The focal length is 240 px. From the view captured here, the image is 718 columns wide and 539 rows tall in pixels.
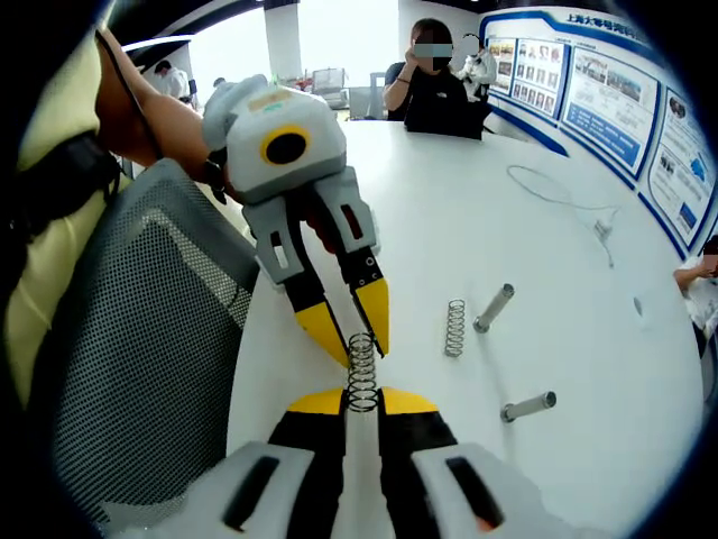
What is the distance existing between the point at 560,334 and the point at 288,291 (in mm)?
267

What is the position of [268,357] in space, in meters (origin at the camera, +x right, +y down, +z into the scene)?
(-0.081, 0.069, 0.182)

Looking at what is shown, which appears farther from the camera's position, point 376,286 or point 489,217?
point 489,217

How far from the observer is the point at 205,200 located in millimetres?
193

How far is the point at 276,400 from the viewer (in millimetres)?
160

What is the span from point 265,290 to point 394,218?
17.9 cm

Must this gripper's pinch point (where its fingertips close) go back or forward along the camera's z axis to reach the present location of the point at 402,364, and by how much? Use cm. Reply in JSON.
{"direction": "forward", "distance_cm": 5.4}

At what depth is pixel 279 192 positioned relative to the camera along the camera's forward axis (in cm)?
14.5

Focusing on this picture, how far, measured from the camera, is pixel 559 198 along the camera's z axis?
14.29 inches

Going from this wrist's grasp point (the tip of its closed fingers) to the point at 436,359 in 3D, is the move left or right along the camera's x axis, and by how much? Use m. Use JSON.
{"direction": "right", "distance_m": 0.057}

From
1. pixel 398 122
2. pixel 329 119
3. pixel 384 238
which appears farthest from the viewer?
pixel 398 122

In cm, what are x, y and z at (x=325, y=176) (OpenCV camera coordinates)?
(-2.6, -6.9, 15.1)

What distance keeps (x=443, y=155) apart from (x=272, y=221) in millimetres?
436

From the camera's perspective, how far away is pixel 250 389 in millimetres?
164

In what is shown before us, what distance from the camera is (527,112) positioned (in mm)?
1997

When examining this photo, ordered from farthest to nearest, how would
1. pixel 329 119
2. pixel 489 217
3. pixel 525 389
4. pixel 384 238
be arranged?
pixel 489 217
pixel 384 238
pixel 525 389
pixel 329 119

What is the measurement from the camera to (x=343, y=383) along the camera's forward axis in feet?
0.560

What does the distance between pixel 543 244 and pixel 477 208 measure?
0.116 m

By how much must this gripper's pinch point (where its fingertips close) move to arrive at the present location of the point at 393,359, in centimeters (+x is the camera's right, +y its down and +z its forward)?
(2.0, 0.6, 5.7)

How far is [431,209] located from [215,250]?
0.900ft

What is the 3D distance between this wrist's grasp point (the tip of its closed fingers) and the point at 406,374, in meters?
0.059

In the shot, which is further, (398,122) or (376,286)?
(398,122)

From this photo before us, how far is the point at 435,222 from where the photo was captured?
28.9 cm

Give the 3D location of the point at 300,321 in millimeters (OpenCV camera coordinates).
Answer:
(-39, 27, 138)

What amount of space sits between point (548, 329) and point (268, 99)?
0.303 metres

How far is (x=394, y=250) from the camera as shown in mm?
258
